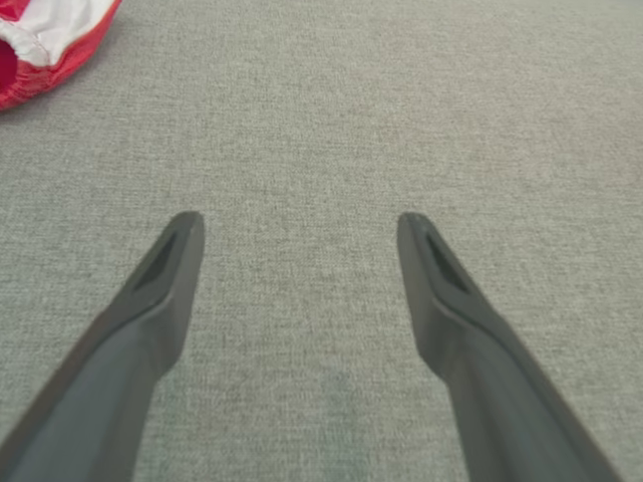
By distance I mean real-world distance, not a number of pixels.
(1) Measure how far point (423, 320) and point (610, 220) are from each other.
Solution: around 153 millimeters
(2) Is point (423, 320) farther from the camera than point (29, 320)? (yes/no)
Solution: no
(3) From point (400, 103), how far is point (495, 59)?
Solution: around 80 millimeters
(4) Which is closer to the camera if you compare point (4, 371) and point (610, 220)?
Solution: point (4, 371)
